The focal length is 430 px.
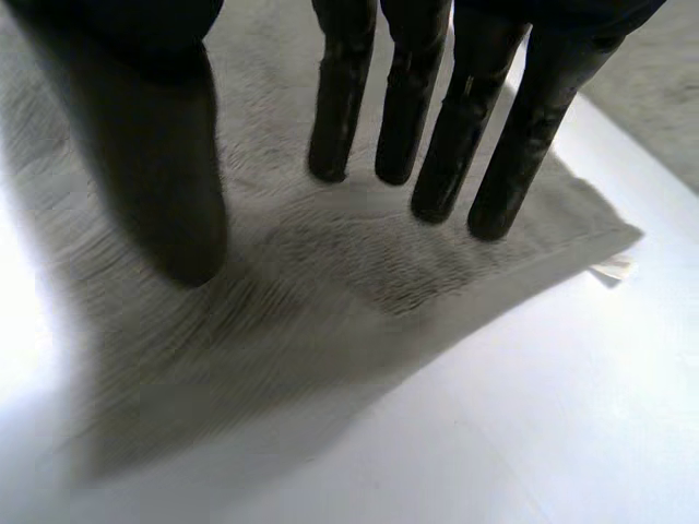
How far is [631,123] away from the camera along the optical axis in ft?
1.82

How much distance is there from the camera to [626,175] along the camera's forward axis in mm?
486

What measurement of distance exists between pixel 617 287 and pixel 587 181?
0.417 feet

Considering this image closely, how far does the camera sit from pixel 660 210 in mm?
469

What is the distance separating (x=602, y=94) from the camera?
56.9 cm

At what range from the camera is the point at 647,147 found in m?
0.55

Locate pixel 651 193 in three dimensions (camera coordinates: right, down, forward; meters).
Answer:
(0.348, -0.074, 0.484)

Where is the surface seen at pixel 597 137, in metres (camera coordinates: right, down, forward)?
(0.305, -0.147, 0.516)

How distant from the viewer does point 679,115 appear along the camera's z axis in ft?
1.70

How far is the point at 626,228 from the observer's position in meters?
0.42

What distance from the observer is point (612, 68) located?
0.55 metres

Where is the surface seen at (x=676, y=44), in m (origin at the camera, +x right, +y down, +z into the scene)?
(0.390, -0.253, 0.503)

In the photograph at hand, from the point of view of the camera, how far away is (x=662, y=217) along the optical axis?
0.46 metres
